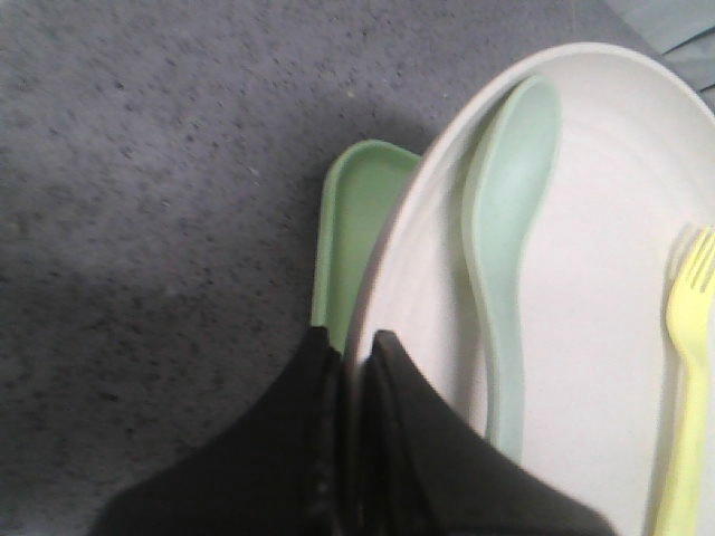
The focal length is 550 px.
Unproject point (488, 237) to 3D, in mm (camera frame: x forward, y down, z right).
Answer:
(160, -2, 38)

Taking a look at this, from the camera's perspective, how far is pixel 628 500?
19.6 cm

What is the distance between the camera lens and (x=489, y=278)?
0.161 m

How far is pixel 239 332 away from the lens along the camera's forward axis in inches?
8.25

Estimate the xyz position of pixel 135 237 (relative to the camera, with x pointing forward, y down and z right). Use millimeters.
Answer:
(193, -2, -78)

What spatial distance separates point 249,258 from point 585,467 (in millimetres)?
143

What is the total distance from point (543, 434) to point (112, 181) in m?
0.168

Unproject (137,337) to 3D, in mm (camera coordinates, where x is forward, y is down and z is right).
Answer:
(186, 32, -74)

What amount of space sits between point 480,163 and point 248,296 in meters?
0.108

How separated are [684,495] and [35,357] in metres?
0.228

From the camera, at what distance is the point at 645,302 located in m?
0.213

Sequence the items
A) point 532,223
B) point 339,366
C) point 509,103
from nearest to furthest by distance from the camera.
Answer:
point 339,366, point 509,103, point 532,223

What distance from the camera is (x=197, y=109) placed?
220mm

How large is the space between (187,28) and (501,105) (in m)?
0.140

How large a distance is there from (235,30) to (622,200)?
0.174 meters

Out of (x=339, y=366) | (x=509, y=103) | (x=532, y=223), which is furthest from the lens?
(x=532, y=223)

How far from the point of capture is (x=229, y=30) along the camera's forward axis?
23.8 centimetres

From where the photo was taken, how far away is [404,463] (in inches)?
2.92

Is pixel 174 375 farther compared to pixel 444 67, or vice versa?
pixel 444 67

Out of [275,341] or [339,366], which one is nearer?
[339,366]

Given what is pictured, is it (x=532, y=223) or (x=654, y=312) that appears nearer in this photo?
(x=532, y=223)

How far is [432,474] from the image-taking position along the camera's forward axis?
0.068 m

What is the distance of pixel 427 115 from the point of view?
1.031ft
